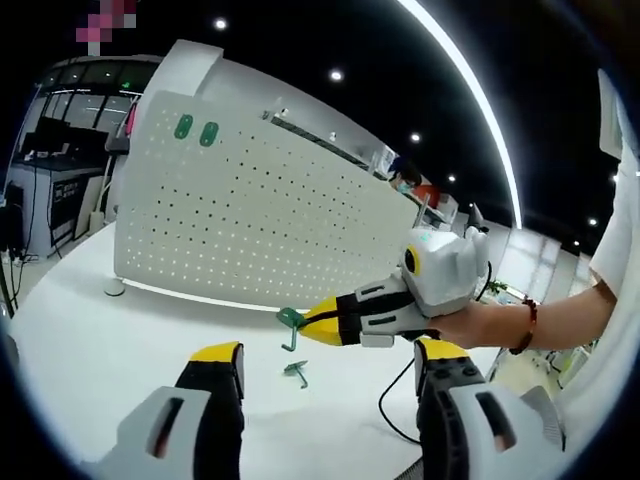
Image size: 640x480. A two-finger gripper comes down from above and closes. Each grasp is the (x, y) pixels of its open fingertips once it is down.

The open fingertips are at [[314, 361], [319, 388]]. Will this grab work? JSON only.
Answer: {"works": false, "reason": "misses"}

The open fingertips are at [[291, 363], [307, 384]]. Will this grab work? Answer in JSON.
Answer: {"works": true}

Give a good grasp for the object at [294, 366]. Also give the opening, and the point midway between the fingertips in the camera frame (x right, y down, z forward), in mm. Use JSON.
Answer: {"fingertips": [[293, 355], [296, 387]], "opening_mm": 75, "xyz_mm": [-49, 202, 294]}

